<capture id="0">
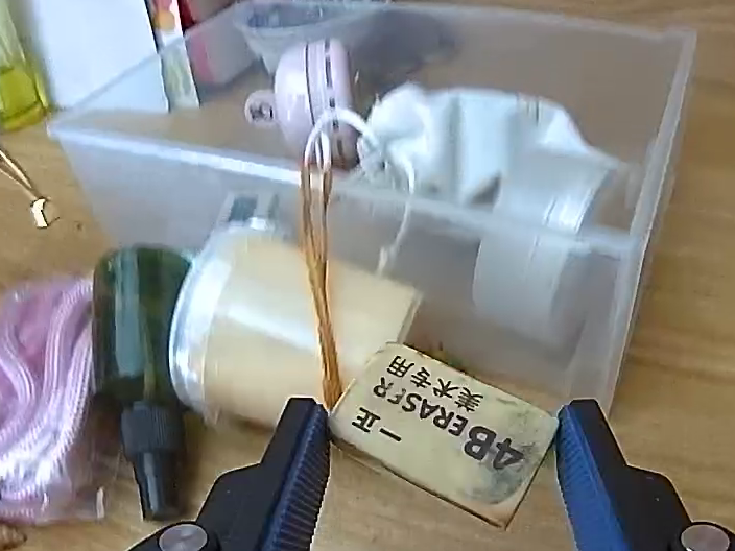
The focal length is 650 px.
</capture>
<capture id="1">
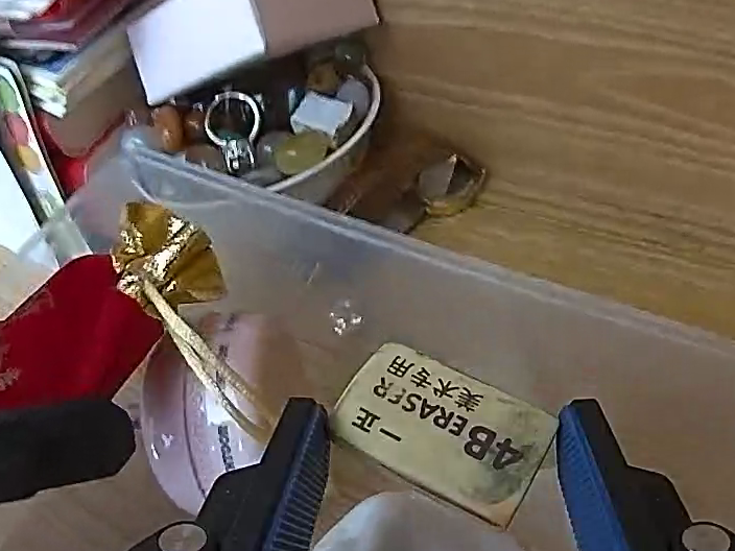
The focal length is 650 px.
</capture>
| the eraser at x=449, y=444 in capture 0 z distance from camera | 11.5 centimetres |
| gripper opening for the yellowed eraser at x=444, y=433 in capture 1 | 2.3 centimetres |
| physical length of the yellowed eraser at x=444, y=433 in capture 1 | 4.0 centimetres |
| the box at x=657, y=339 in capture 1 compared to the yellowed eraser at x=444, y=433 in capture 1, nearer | The yellowed eraser |
